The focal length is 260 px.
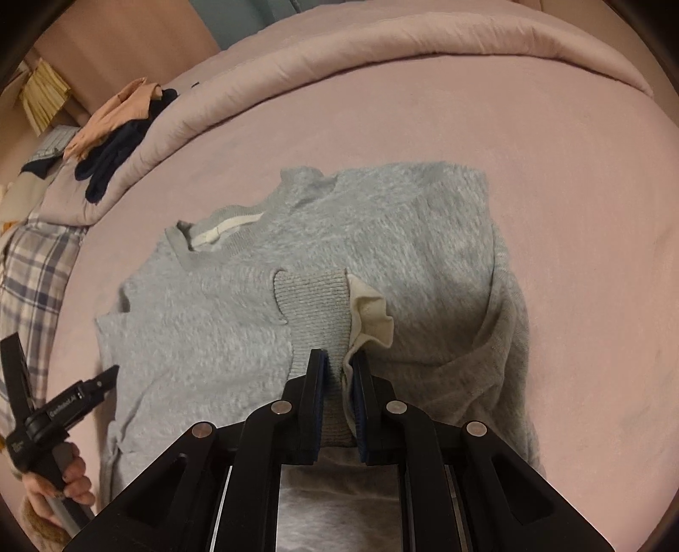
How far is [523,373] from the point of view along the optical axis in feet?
0.308

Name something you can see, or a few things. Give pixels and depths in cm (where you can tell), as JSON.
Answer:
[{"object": "grey sweatshirt", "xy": [382, 238], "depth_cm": 13.7}, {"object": "rolled pink quilt", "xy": [382, 55]}]

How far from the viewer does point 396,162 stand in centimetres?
17.5

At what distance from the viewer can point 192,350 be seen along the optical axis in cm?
15.4

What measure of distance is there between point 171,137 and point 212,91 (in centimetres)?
12.7

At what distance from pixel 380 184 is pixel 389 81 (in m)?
0.212

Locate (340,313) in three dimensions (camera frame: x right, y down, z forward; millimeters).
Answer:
(1, 9, 113)

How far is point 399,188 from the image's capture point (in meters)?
0.162

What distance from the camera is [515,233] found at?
130 mm

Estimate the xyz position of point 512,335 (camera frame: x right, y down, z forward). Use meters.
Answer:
(0.078, 0.019, 0.098)

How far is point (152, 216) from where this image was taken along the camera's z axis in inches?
12.15

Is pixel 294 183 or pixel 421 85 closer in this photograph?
pixel 294 183

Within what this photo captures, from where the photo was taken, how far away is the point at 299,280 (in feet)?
0.407

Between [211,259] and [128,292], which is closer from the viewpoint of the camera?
[211,259]

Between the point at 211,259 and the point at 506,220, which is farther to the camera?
the point at 211,259

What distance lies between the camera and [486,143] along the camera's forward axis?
16.5cm

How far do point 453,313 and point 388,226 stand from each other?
0.188 ft

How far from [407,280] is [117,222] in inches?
22.74
